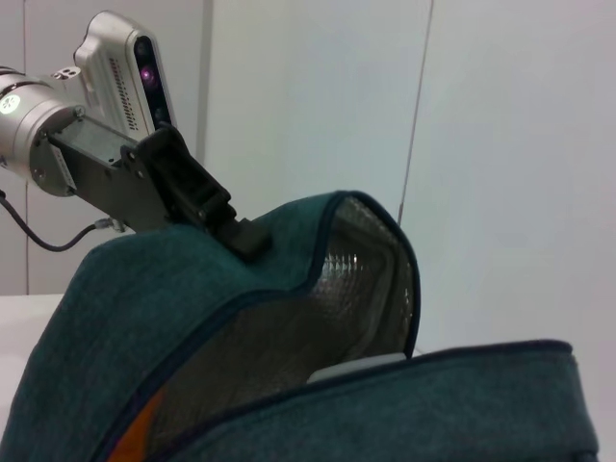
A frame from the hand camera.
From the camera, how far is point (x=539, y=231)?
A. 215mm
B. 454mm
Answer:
B. 454mm
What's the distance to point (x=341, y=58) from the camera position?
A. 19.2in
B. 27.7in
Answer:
B. 27.7in
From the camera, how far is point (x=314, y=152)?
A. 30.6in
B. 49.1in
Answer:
A. 30.6in
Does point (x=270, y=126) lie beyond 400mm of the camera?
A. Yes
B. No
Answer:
A. Yes
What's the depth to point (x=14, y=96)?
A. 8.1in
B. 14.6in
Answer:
B. 14.6in
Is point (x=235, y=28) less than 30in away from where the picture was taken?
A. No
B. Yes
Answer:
A. No
